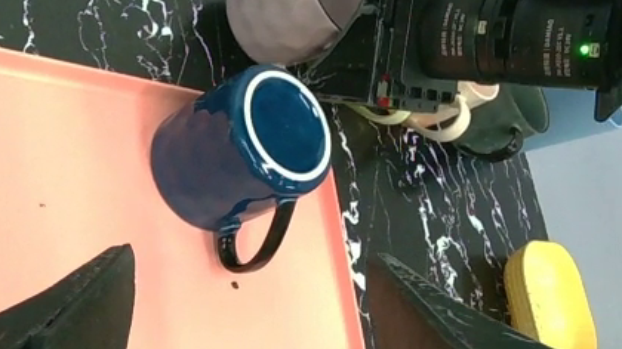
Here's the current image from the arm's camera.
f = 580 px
Where would you grab the pink tray at column 27, row 179, its left or right side, to pull it in toward the middle of the image?

right

Would the pink tray at column 27, row 179 get closer to the centre if the camera's view shifted right?

no

